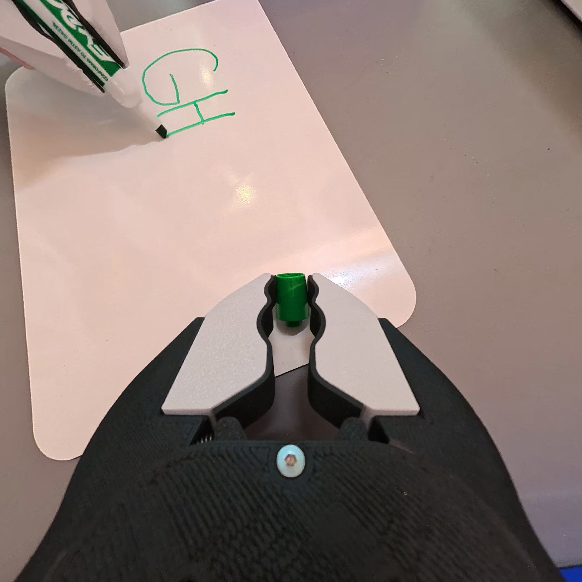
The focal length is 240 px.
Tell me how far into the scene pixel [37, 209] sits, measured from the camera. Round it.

7 inches from the camera.

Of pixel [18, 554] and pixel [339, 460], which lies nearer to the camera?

Pixel [339, 460] is nearer.

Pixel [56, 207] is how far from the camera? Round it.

It's roughly 7 inches from the lens.

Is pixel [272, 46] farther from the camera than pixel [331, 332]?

yep

